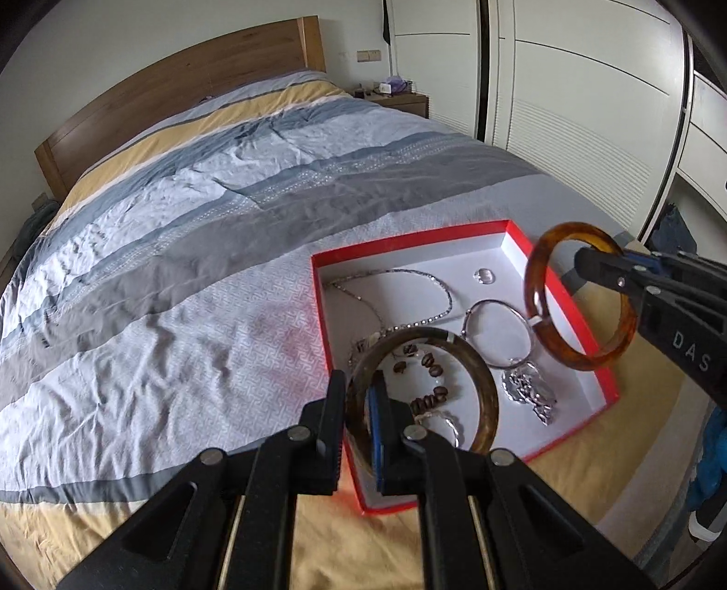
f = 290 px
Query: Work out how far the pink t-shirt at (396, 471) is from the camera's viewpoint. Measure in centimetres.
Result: pink t-shirt not visible
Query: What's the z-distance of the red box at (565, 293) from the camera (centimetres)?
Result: approx. 20.0 cm
